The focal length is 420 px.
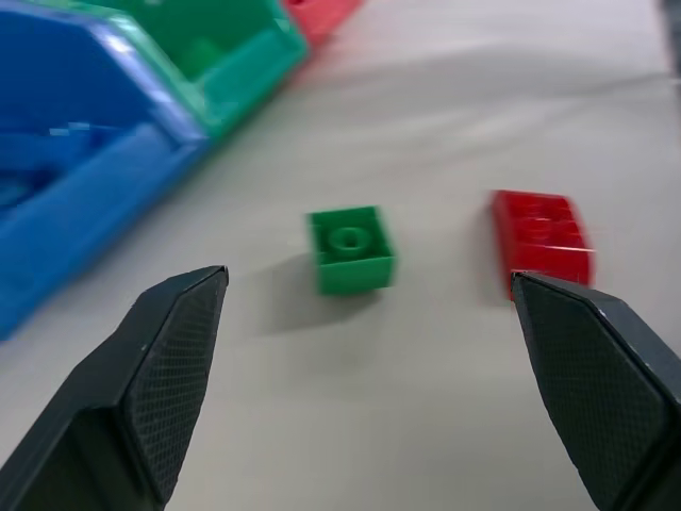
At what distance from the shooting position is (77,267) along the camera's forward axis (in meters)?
0.152

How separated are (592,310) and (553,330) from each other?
0.47 inches

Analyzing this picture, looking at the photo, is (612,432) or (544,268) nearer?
(612,432)

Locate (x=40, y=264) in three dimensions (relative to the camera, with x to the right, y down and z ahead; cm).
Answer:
(-10.2, 0.3, 14.2)

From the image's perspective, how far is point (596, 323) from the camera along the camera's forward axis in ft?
0.232

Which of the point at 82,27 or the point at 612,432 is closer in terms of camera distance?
the point at 612,432

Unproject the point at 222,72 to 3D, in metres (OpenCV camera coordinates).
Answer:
(-0.061, -0.097, 0.220)

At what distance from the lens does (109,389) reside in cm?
5.8

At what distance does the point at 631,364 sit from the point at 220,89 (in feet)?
0.698

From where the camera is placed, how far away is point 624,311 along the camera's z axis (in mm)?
73

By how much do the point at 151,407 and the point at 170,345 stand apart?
10mm

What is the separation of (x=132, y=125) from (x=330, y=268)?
0.121m

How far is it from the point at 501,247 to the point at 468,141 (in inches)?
3.52

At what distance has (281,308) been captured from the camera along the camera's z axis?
6.80 inches

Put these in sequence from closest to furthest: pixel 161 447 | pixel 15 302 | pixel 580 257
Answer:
1. pixel 161 447
2. pixel 15 302
3. pixel 580 257

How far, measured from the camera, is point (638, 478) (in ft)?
0.201

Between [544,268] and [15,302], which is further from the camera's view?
[544,268]

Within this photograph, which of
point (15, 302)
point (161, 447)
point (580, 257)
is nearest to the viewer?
point (161, 447)

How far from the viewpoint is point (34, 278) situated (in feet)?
0.457

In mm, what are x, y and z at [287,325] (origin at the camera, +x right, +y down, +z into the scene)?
(-21, 27, 167)

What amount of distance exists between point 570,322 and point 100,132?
211 mm

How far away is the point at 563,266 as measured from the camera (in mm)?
175

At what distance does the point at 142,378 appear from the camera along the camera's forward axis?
60 millimetres
